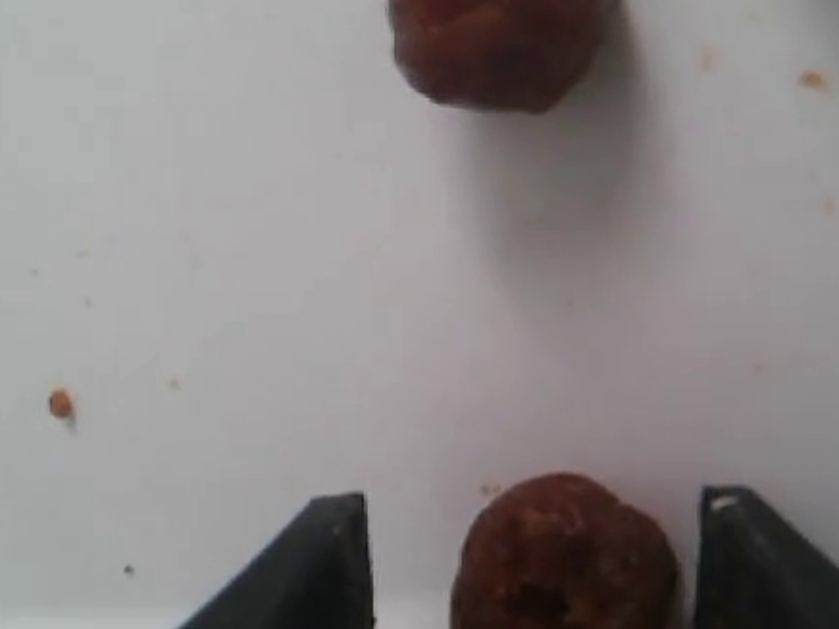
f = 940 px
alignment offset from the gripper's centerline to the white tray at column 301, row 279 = 3 centimetres left and 3 centimetres up
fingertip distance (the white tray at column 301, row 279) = 5 centimetres
